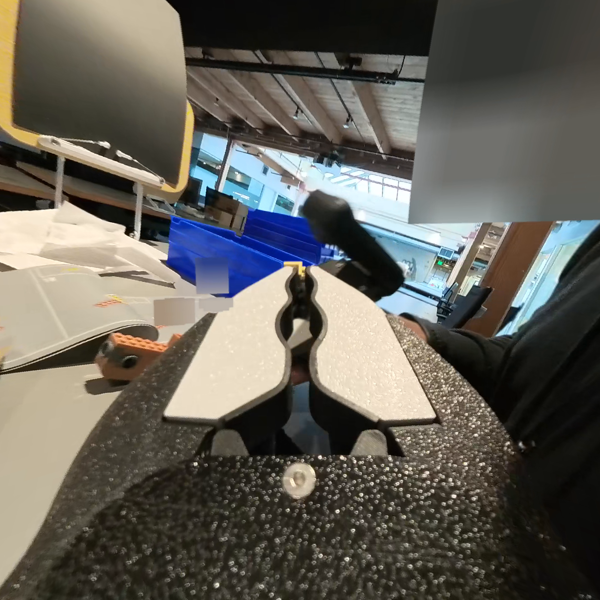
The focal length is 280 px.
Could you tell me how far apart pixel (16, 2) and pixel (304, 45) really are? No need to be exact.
247 centimetres.
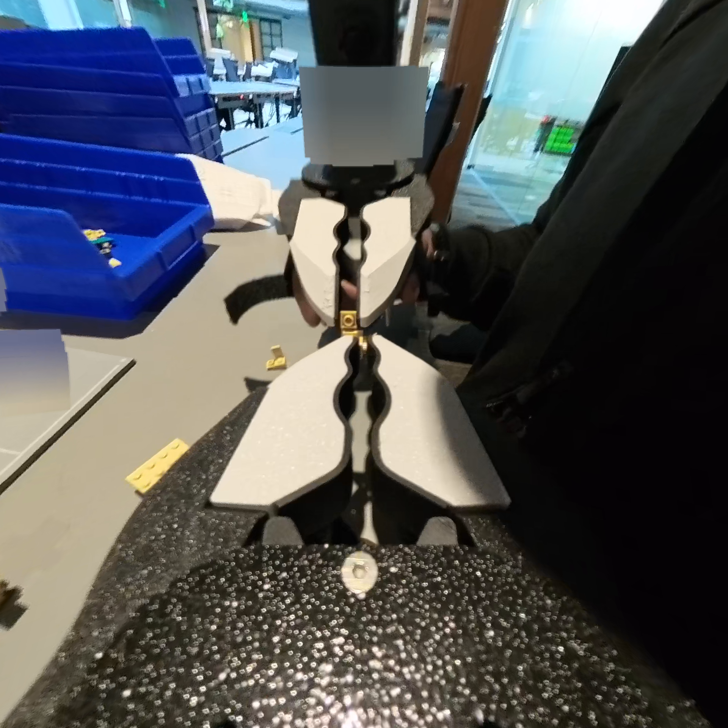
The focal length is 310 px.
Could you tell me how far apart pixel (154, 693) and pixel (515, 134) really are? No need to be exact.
542 centimetres.
